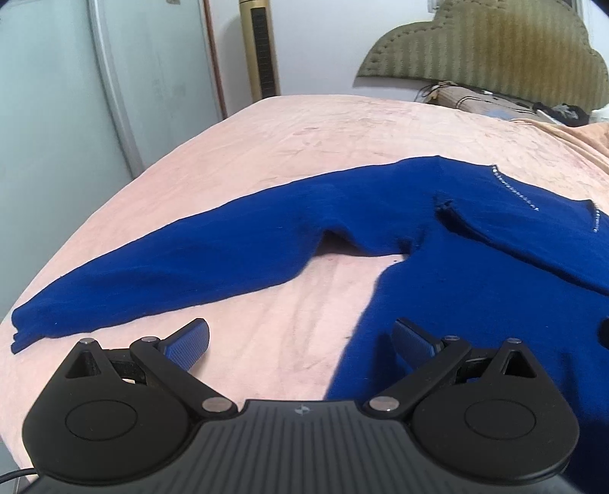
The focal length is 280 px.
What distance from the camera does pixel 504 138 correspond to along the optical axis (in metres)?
0.432

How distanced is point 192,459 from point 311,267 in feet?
0.581

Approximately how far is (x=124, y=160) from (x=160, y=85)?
13.58 inches

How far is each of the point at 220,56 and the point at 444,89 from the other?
1121mm

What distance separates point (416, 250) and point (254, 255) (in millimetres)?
125

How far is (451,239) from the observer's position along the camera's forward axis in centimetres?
21.9

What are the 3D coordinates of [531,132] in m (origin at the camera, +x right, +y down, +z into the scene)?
(0.583, -0.304, 0.492)

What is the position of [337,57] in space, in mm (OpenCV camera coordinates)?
(181, -958, 1155)

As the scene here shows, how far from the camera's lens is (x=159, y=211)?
0.293 m

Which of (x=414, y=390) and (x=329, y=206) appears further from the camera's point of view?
(x=329, y=206)

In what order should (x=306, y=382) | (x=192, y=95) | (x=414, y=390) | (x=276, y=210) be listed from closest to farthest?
1. (x=414, y=390)
2. (x=306, y=382)
3. (x=276, y=210)
4. (x=192, y=95)

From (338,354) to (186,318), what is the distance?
10.6 cm

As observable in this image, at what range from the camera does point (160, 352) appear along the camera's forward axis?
0.295 feet

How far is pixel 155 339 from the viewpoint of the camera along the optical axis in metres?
0.095

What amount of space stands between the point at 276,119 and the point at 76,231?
407 mm

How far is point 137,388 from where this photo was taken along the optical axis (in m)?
0.059

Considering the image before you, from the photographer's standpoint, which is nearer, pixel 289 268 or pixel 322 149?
pixel 289 268

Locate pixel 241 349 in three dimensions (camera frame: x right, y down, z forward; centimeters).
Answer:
(-3.6, 5.9, 16.5)

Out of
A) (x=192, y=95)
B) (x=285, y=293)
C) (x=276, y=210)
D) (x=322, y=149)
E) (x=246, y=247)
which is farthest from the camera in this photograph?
(x=192, y=95)

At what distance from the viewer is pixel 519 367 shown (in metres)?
0.073

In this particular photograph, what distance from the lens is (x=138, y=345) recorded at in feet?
0.281

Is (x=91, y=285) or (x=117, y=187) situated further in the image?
(x=117, y=187)

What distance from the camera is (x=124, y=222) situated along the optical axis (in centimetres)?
28.5
